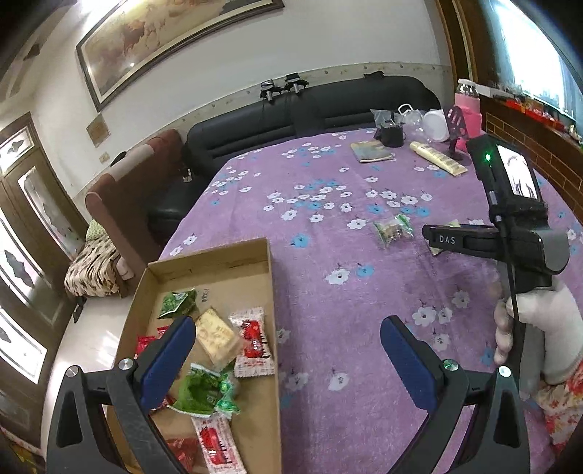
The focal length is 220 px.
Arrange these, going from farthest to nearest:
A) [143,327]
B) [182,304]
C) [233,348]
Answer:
[143,327] → [182,304] → [233,348]

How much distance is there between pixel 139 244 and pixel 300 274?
124.7 cm

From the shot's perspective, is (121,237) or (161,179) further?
(161,179)

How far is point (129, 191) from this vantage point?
1030mm

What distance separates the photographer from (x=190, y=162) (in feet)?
4.729

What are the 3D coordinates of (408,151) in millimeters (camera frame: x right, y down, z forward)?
(281, -235, 431)

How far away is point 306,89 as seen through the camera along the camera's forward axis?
1.183m

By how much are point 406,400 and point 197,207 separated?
1.650ft

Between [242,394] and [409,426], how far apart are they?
153 millimetres

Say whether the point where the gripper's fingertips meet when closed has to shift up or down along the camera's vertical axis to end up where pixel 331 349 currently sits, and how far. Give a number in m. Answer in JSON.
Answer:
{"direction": "down", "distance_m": 0.058}

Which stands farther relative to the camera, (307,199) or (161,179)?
(161,179)

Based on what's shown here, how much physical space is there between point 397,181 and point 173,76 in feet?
6.043

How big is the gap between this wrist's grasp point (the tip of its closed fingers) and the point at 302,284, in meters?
0.130

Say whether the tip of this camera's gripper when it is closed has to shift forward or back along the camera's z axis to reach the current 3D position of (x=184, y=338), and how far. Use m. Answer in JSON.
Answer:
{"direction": "back", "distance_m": 0.035}

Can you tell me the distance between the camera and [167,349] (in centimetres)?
7.9

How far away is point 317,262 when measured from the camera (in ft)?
0.911

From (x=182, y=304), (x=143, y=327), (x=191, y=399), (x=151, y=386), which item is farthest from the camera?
(x=143, y=327)

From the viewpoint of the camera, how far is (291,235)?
1.069ft

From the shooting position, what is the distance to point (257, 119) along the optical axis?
4.111 feet

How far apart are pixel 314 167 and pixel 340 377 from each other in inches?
16.54

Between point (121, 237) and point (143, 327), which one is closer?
point (143, 327)

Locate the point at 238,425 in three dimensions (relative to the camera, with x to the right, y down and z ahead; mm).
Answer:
(-46, 158, 155)

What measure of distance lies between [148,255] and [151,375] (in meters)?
1.399

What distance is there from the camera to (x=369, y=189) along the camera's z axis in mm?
350

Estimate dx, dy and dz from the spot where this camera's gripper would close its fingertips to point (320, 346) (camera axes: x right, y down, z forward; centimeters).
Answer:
(3.1, 5.7, 7.0)

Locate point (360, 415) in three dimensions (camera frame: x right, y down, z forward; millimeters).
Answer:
(60, 136, 143)

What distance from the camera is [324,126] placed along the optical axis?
1.232 meters
